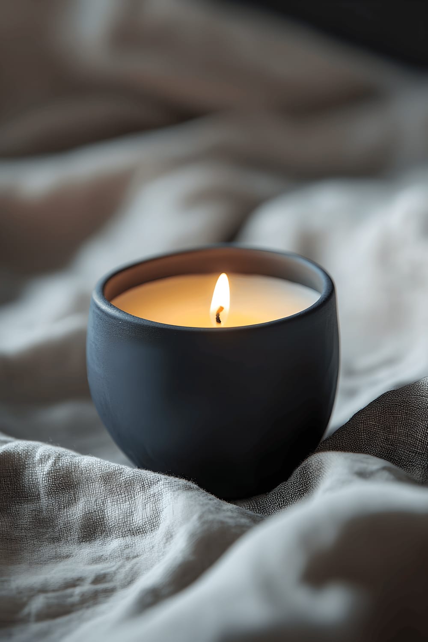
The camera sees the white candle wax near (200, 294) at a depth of 38.6 cm.
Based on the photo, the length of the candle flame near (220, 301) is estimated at 2.0 cm.
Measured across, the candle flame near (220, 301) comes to 0.7 cm.
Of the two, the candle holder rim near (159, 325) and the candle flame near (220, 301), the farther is the candle flame.
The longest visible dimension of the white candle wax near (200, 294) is 7.8 cm.
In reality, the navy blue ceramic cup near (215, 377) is 7.8 cm wide.
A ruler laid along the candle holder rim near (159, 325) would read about 7.8 cm.
